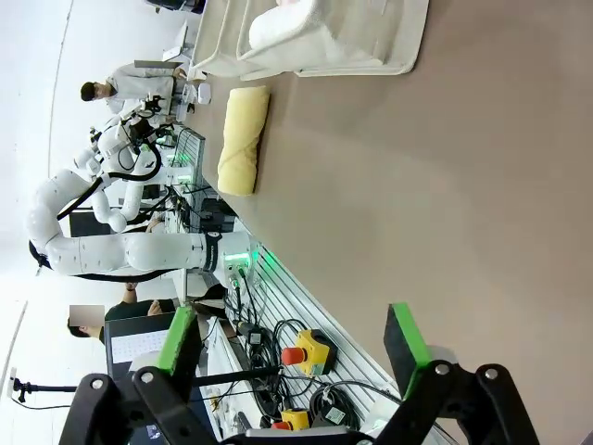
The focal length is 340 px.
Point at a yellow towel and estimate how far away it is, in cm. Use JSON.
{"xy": [247, 102], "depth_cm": 60.6}
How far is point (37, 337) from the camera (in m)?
2.613
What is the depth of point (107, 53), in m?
3.024
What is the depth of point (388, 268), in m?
0.355
